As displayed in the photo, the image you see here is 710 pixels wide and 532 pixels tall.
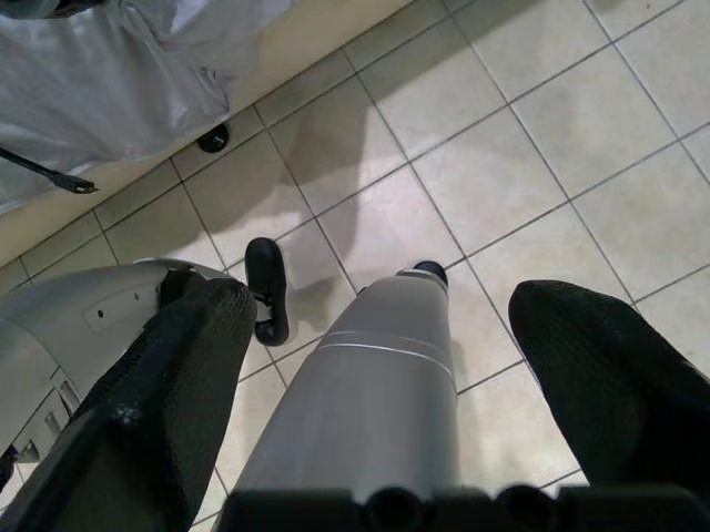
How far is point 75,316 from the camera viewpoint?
0.961 feet

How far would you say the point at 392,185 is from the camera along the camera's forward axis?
721 millimetres

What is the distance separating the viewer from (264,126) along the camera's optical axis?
0.742 m

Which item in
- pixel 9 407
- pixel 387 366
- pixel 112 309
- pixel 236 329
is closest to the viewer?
pixel 236 329

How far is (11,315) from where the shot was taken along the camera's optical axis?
263 millimetres

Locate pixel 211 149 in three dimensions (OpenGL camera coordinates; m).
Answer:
(-0.239, 0.191, -0.746)

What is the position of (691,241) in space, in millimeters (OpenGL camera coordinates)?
(504, 33, -659)

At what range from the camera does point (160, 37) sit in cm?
42.0

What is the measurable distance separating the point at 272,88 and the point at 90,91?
0.299 meters

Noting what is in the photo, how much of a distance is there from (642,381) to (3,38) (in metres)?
0.515

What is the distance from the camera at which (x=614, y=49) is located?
680 millimetres

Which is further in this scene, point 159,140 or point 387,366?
point 159,140

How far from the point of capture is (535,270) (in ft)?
2.255

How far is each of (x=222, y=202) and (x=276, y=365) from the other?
0.955 feet

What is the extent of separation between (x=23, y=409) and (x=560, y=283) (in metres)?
0.282

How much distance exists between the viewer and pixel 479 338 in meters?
0.697

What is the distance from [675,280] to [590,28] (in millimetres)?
408

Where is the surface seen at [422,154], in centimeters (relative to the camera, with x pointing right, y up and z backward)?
(11.0, 17.4, -71.6)

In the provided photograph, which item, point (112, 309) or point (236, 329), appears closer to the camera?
point (236, 329)

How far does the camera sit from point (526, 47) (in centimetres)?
69.6

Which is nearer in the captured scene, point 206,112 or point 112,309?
point 112,309

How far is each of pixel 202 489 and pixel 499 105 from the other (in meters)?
0.732

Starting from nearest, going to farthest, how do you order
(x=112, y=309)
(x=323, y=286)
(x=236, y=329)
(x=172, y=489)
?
(x=172, y=489)
(x=236, y=329)
(x=112, y=309)
(x=323, y=286)
